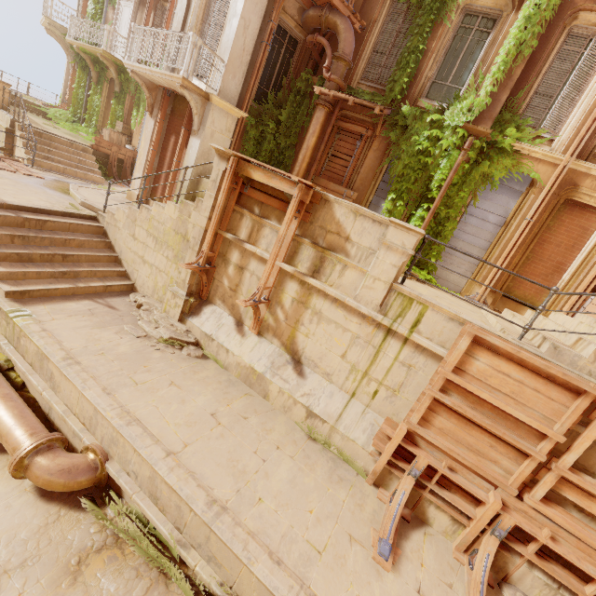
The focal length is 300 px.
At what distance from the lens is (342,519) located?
4.80 meters

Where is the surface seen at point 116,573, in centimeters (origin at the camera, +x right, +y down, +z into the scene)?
(-242, 368, 399)

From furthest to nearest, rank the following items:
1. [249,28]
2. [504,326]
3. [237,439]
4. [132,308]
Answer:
[249,28]
[132,308]
[504,326]
[237,439]

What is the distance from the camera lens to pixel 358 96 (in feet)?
31.5

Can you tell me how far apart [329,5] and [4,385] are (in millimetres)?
13086

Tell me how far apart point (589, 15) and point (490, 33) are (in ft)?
7.54

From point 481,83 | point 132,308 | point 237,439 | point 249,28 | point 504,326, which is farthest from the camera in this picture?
point 249,28

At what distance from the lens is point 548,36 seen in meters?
8.28

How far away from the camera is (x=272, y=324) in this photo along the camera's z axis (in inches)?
272

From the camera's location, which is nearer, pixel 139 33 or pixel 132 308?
pixel 132 308

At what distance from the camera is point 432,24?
30.1ft

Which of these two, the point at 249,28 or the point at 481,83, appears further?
the point at 249,28

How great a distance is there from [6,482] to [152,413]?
2337 mm

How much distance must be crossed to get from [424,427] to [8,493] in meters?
6.86

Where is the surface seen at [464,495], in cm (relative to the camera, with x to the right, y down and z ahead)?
(289, 344, 518)

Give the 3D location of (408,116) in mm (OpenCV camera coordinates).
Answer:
(3495, -5736, 9438)

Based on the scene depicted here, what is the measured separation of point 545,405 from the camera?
15.2 feet

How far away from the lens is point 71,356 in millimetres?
5578

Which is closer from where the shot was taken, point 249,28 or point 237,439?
point 237,439

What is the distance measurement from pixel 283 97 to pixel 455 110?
19.0ft

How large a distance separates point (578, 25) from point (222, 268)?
1182cm

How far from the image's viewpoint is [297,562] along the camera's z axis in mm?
3969

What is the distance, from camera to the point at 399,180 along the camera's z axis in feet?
32.1
